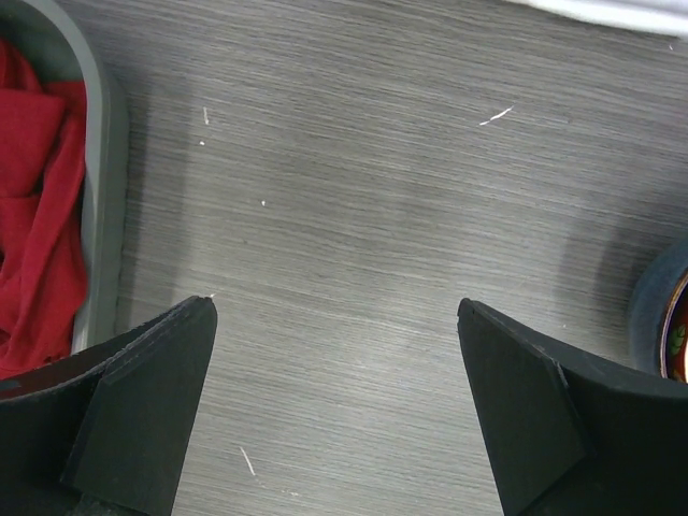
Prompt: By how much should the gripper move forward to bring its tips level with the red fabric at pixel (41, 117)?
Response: 12.7 cm

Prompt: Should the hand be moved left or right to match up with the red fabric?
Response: Left

